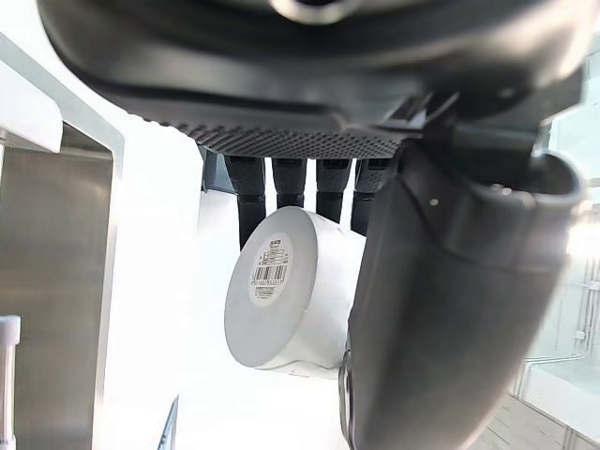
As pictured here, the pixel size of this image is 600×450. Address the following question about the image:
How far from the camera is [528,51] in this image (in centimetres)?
4.0

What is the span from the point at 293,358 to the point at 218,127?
0.07 metres

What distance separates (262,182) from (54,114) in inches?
6.15

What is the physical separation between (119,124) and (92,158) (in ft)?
0.17

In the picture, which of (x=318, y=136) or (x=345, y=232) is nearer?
(x=318, y=136)

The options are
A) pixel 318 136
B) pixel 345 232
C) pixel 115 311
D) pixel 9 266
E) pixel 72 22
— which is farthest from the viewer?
pixel 115 311

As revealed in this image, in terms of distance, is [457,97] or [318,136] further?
[318,136]

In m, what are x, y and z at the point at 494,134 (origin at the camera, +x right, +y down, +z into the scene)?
(0.030, -0.017, 0.046)

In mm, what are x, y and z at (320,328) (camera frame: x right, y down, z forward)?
(2, 29, 88)

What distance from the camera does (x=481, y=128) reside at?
0.152ft

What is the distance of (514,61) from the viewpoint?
4.2cm

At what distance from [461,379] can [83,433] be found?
0.38 m

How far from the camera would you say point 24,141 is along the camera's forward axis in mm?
156

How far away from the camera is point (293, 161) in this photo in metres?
0.12

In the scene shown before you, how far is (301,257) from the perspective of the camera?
0.326 feet

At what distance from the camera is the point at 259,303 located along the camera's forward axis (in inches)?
4.16

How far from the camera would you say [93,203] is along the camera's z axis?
0.860 ft

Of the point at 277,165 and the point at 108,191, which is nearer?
the point at 277,165

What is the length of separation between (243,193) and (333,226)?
54 mm

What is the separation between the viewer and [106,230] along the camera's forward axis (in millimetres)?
268

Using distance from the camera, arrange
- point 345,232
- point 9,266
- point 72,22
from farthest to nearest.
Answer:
point 9,266
point 345,232
point 72,22

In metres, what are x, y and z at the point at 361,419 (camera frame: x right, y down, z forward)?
(0.011, 0.043, 0.066)

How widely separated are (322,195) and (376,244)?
0.08 m
